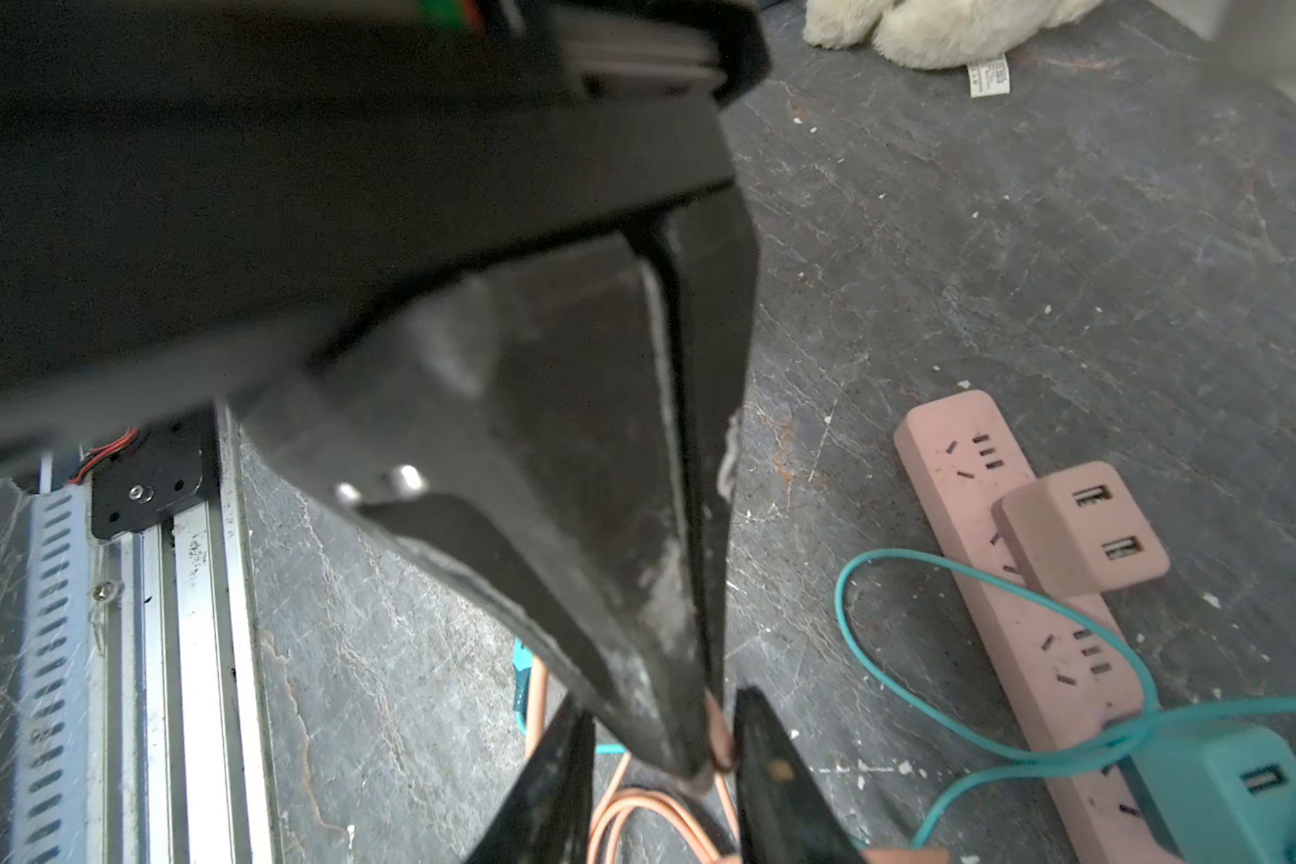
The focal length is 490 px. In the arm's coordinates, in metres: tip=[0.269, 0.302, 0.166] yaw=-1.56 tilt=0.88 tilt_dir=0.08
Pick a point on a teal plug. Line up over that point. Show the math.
Teal plug: pixel (1229, 802)
Going straight down, the gripper lands at: (673, 708)
Offset right in the picture ≈ 0.162 m
Offset up in the picture ≈ -0.026 m
Picture right, in the arm's axes = (cos(yaw), sin(yaw)) = (cos(-1.56), sin(-1.56)) = (0.011, -1.000)
Picture up, in the arm's axes = (-sin(yaw), cos(yaw)) = (1.000, 0.011)
Move = offset right × picture right + offset up × picture up = 0.162 × (0.011, -1.000) + (-0.026) × (1.000, 0.011) = (-0.024, -0.162) m
Target = tip + move = (0.269, 0.302) + (-0.024, -0.162) = (0.245, 0.140) m
Length of the move = √((-0.024)² + (-0.162)²) = 0.164 m
Lined up already (within 0.02 m)? 0.164 ≥ 0.02, so no
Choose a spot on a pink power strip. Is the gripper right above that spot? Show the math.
Pink power strip: pixel (1070, 684)
Going straight down, the gripper lands at: (673, 708)
Offset right in the picture ≈ 0.153 m
Offset up in the picture ≈ 0.001 m
Picture right, in the arm's axes = (cos(yaw), sin(yaw)) = (cos(-1.56), sin(-1.56)) = (0.011, -1.000)
Picture up, in the arm's axes = (-sin(yaw), cos(yaw)) = (1.000, 0.011)
Move = offset right × picture right + offset up × picture up = 0.153 × (0.011, -1.000) + 0.001 × (1.000, 0.011) = (0.003, -0.153) m
Target = tip + move = (0.269, 0.302) + (0.003, -0.153) = (0.272, 0.149) m
Length of the move = √(0.003² + (-0.153)²) = 0.153 m
Lined up (within 0.02 m)? 0.153 ≥ 0.02, so no
